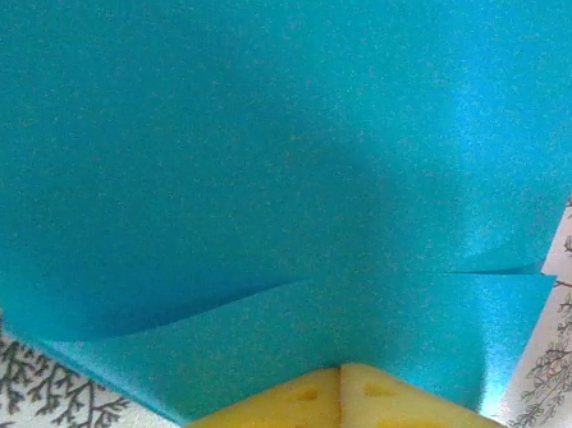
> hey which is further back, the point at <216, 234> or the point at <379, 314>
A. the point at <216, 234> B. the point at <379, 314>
B
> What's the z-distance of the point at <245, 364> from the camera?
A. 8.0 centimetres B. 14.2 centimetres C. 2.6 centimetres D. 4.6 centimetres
A
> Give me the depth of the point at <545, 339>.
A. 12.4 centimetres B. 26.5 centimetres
A
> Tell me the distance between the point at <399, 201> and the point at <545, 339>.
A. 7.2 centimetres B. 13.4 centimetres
A
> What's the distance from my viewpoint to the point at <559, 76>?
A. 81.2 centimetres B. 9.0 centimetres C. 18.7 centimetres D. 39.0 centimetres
B
